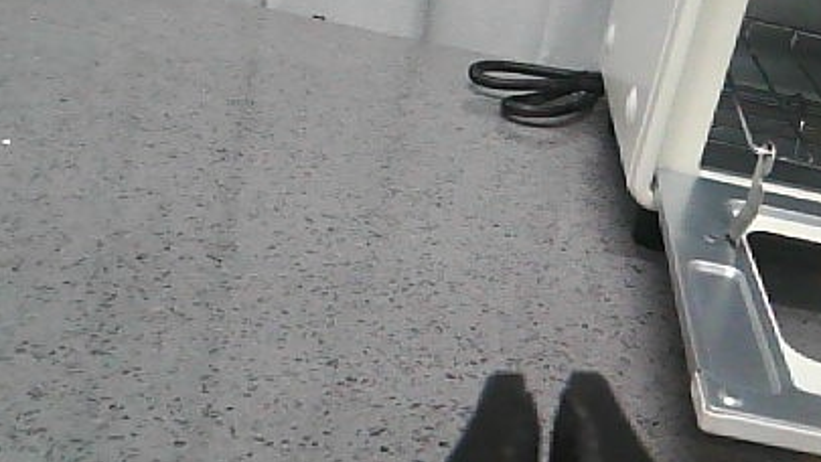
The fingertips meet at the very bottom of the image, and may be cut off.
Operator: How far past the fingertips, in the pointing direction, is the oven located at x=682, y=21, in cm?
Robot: 28.5 cm.
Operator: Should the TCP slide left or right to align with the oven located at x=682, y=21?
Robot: Right, I think.
